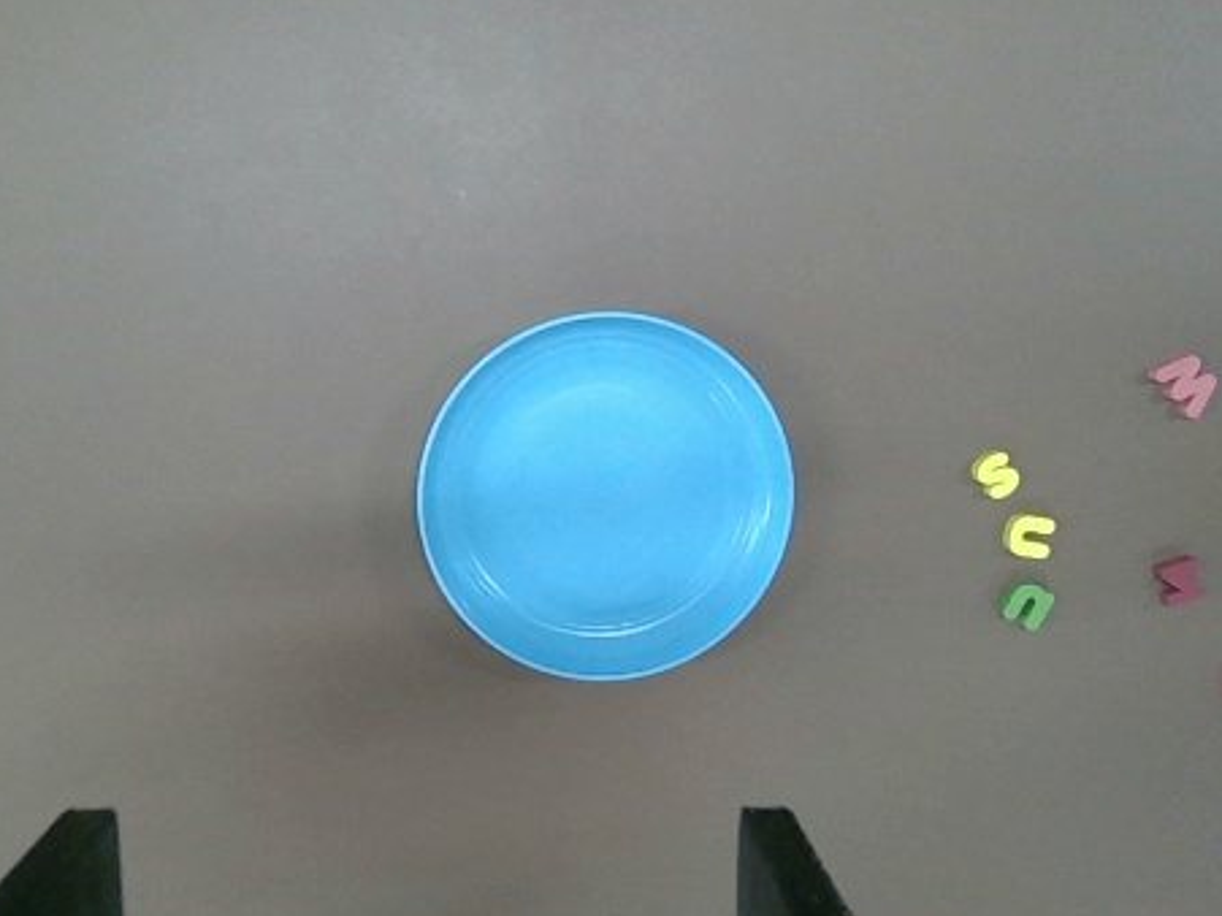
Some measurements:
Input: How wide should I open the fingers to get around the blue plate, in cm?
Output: 19.6
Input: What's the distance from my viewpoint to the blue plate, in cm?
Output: 56.6
